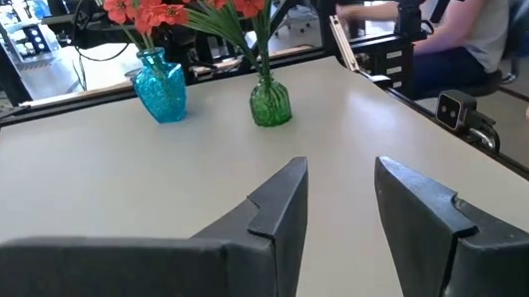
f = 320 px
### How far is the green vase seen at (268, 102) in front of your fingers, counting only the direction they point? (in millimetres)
roughly 396 mm

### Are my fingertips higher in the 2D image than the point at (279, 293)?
yes

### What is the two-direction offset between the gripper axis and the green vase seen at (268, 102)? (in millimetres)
left: 81 mm, then down: 92 mm

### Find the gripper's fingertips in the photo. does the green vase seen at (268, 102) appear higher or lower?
higher

